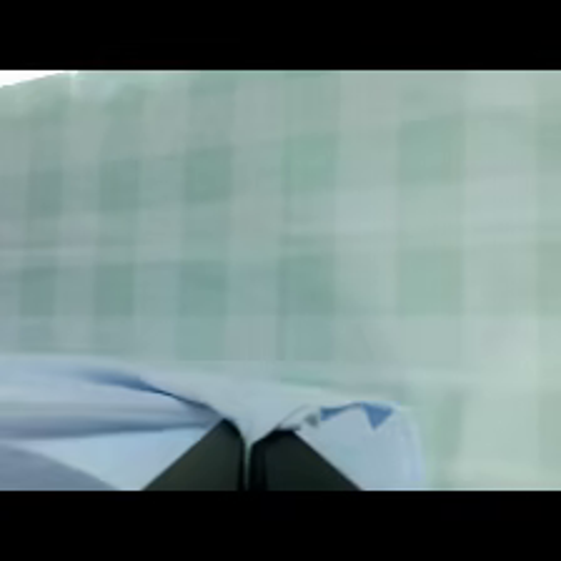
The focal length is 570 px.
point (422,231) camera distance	35.6 cm
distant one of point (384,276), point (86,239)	Point (86,239)
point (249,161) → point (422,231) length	13.5 cm
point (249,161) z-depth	41.3 cm
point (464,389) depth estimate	33.6 cm
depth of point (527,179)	33.1 cm
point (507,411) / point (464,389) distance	2.5 cm
